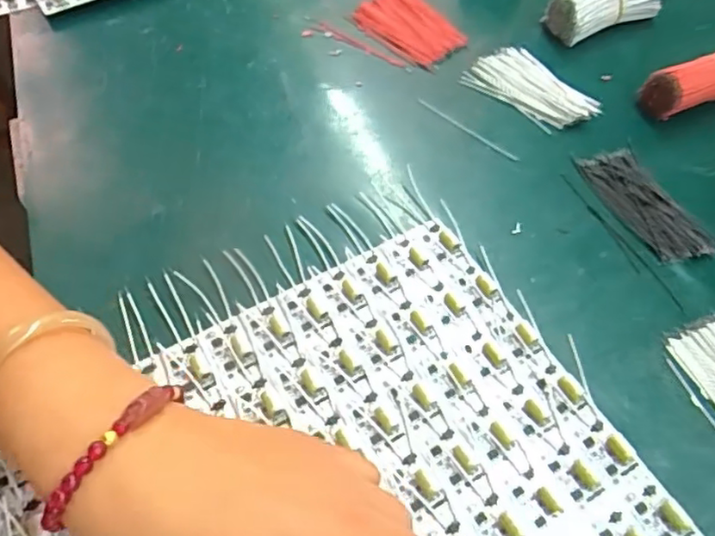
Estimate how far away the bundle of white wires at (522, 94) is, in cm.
44.4
